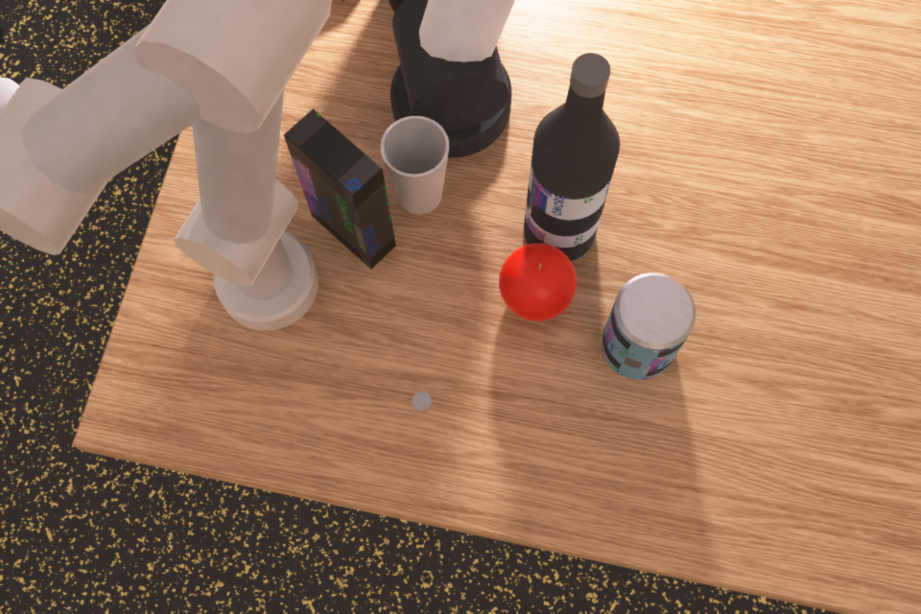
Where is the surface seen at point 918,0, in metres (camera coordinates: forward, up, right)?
(1.160, 0.350, 0.523)

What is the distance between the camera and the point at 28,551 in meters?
1.761

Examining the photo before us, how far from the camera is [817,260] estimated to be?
105.3 cm

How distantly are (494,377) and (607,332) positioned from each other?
12.4cm

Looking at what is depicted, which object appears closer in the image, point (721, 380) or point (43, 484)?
point (721, 380)

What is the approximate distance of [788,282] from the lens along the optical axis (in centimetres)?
104.5

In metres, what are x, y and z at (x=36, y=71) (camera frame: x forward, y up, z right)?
(2.088, 0.485, -0.871)

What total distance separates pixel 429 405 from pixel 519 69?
0.397 metres

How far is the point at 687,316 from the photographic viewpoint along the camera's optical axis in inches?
36.11

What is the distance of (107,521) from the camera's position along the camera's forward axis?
1776 mm

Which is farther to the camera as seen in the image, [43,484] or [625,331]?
[43,484]

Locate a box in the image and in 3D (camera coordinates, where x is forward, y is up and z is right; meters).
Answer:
(342,188), at (0.896, 0.105, -0.104)

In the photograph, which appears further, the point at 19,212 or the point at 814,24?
the point at 814,24

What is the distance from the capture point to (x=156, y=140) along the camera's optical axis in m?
0.604

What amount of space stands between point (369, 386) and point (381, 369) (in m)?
0.020

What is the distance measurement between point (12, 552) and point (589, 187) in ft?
4.428

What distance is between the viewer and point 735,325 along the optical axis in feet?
3.378

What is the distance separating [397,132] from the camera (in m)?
1.005

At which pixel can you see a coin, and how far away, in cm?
[421,401], 100.4 cm
